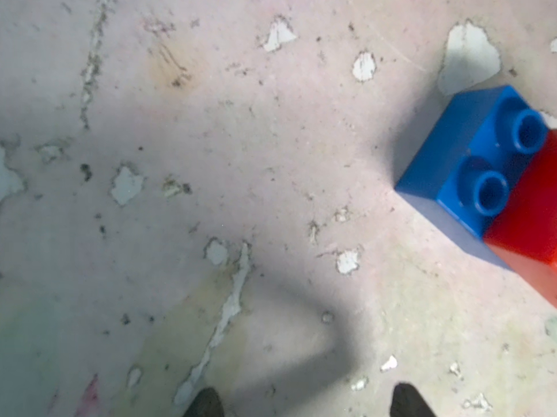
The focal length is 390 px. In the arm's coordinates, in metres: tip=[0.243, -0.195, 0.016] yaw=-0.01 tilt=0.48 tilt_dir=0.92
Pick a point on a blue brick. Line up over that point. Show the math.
Blue brick: pixel (485, 140)
Going straight down, the gripper lands at: (300, 378)
Gap right in the picture ≈ 0.038 m
Gap up in the picture ≈ 0.057 m
Picture right, in the arm's axes = (cos(yaw), sin(yaw)) = (cos(-0.01), sin(-0.01)) = (1.000, -0.010)
Picture up, in the arm's axes = (-sin(yaw), cos(yaw)) = (0.010, 1.000)
Move = gap right × picture right + gap up × picture up = 0.038 × (1.000, -0.010) + 0.057 × (0.010, 1.000) = (0.039, 0.057) m
Goal = tip + move = (0.243, -0.195) + (0.039, 0.057) = (0.282, -0.138) m
Length of the move = √(0.039² + 0.057²) = 0.069 m
Already lined up (within 0.02 m)? 0.069 ≥ 0.02, so no
